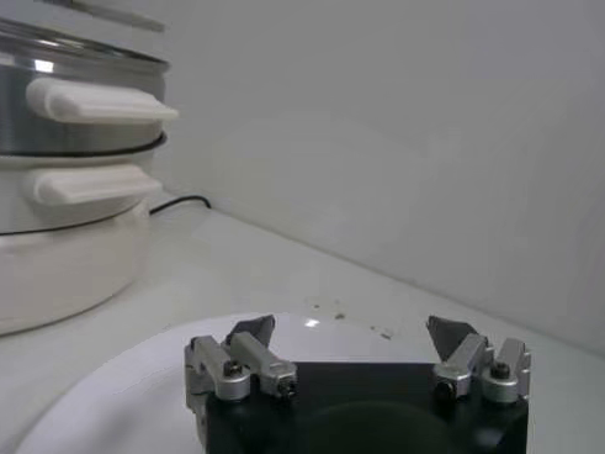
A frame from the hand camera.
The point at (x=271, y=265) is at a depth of 21.4 inches.
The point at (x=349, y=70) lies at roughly 21.4 inches from the camera.
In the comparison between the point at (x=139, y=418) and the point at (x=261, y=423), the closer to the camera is the point at (x=261, y=423).
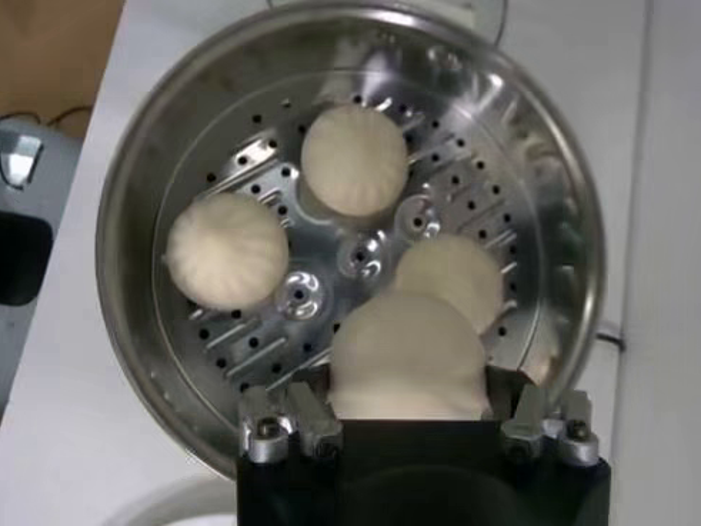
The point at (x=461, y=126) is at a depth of 14.0 inches.
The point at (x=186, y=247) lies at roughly 11.5 inches from the camera.
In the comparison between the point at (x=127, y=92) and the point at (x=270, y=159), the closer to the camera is the point at (x=270, y=159).
